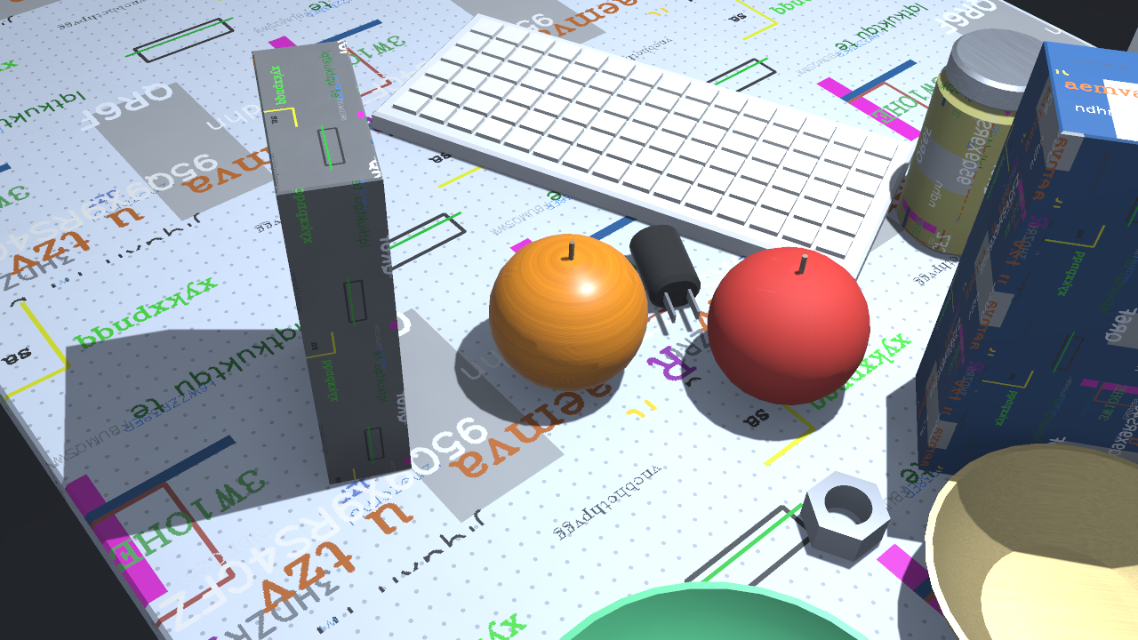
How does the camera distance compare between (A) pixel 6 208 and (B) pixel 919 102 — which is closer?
(A) pixel 6 208

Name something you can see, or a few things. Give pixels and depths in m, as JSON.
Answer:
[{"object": "box", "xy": [337, 254], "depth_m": 0.427}, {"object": "jar", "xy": [965, 135], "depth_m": 0.588}]

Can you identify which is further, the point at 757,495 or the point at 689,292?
the point at 689,292

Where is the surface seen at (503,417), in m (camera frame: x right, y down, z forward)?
(-0.031, 0.047, 0.554)

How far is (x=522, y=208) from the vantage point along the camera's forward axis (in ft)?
2.168

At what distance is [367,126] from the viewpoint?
0.429 metres

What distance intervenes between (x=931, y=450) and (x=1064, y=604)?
8.5 cm

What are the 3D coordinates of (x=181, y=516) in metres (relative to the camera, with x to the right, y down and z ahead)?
(-0.170, 0.086, 0.508)

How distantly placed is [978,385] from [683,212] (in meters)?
0.204

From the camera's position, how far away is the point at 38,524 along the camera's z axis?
131.2 cm

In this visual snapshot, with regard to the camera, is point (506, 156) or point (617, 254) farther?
point (506, 156)

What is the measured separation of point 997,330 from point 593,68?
34.8cm

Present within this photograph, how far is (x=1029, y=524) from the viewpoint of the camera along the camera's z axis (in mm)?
511

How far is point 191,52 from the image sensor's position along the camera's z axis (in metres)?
0.757

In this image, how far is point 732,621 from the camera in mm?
449

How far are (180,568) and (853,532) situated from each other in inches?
11.26

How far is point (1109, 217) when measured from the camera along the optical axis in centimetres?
42.2

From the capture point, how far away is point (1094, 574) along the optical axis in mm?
501
